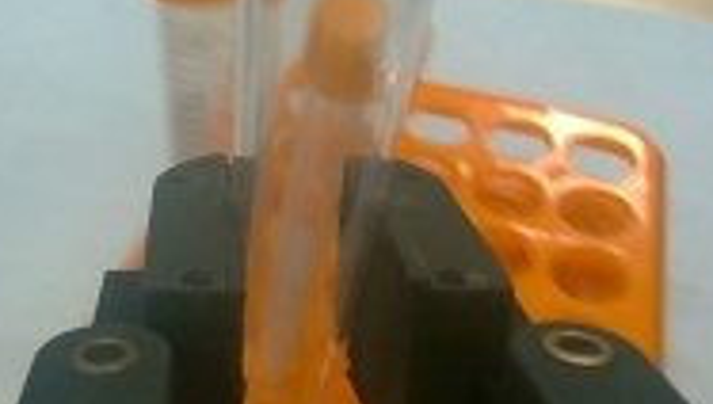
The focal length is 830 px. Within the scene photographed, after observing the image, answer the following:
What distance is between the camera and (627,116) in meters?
0.337

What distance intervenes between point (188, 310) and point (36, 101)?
27.1 cm

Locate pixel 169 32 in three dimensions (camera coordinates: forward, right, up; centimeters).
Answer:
(15.7, -3.6, 3.3)

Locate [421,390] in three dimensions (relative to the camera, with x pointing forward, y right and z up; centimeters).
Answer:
(7.9, 0.6, -1.8)

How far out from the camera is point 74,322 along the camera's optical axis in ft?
0.794

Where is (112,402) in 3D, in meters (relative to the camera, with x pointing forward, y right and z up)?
(0.064, -0.020, -0.016)

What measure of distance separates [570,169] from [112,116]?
171 mm

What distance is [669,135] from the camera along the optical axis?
330 mm

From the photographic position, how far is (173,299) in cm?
7.3

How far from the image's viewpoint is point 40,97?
1.037ft

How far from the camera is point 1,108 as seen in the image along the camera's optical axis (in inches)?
12.16

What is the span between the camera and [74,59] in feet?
1.101

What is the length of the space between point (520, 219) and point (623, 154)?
0.044 metres

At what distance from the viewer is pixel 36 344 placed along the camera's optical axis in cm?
23.4

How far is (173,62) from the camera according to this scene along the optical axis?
16.2 cm

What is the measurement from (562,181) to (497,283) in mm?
161

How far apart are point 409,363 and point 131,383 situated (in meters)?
0.026
